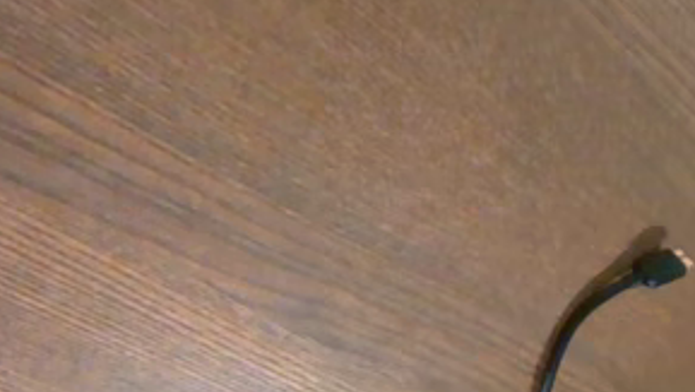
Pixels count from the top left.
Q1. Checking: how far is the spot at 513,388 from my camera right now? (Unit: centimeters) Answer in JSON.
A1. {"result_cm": 34}

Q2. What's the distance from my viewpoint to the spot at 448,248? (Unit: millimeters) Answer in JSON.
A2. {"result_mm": 314}

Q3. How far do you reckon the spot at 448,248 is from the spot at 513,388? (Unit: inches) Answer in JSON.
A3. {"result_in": 3}

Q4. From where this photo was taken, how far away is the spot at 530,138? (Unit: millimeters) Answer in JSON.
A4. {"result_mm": 323}

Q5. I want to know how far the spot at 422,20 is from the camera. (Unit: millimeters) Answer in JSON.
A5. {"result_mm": 297}

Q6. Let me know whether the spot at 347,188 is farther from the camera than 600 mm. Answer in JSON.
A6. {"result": false}

